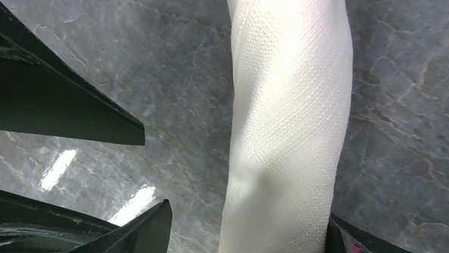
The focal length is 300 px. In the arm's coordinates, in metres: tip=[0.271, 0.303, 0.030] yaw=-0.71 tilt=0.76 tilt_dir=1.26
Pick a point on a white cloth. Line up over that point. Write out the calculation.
White cloth: at (291, 40)
Going straight down, the gripper lands at: (236, 211)
Offset right in the picture ≈ 0.032 m
Offset up in the picture ≈ 0.071 m
Picture right, in the arm's axes = (cos(yaw), sin(yaw)) = (cos(-0.71), sin(-0.71)) = (0.758, -0.652)
Picture up, in the arm's axes = (-sin(yaw), cos(yaw)) = (0.652, 0.758)
Move = offset right · picture right + offset up · picture up = 0.032 · (0.758, -0.652) + 0.071 · (0.652, 0.758) = (0.071, 0.033) m
New position = tip + move = (0.271, 0.303) + (0.071, 0.033) = (0.342, 0.336) m
Distance to move = √(0.071² + 0.033²) = 0.078 m
Lined up before moving (within 0.02 m)? 0.078 ≥ 0.02, so no
